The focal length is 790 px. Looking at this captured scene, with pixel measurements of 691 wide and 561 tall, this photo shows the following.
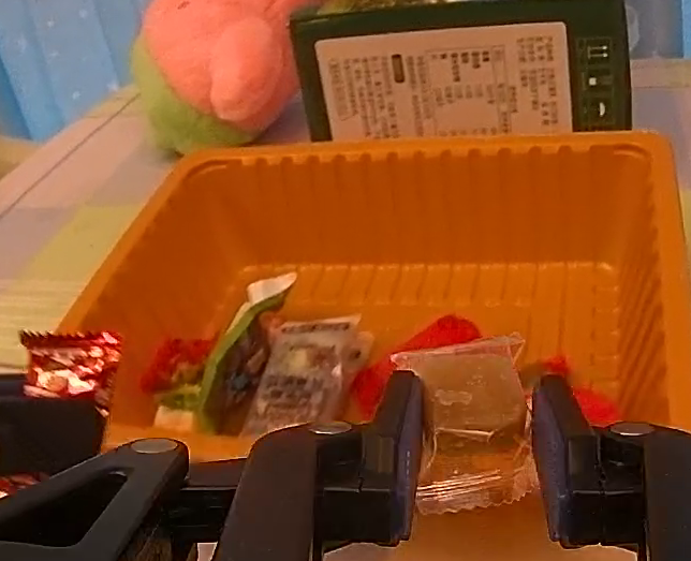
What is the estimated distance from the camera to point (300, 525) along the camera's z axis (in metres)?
0.077

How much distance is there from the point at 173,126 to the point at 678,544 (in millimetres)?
574

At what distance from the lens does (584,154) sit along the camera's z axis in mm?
385

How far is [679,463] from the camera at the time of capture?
3.31 inches

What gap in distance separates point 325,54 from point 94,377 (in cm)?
32.4

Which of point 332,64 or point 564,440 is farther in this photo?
point 332,64

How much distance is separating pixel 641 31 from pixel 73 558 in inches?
28.24

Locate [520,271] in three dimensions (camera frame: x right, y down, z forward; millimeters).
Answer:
(93, -4, 423)

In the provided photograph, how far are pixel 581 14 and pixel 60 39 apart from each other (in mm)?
1070

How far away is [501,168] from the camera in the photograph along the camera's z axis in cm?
40.3

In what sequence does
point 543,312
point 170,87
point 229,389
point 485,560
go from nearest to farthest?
point 485,560 < point 229,389 < point 543,312 < point 170,87

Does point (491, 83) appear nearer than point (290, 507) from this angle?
No

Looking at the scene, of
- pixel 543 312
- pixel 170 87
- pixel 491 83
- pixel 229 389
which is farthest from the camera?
pixel 170 87

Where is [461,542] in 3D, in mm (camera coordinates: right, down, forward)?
(43, 103, 302)

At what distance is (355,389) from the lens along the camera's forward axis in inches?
14.31

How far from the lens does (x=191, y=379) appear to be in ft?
1.225

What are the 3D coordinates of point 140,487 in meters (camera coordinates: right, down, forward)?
(-0.023, 0.023, 0.086)

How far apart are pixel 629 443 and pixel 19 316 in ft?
1.542

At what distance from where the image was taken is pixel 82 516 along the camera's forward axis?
0.086 meters

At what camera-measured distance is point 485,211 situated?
0.418 m

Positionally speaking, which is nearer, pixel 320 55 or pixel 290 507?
pixel 290 507

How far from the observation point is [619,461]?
0.306ft

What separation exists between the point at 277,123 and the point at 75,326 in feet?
1.127
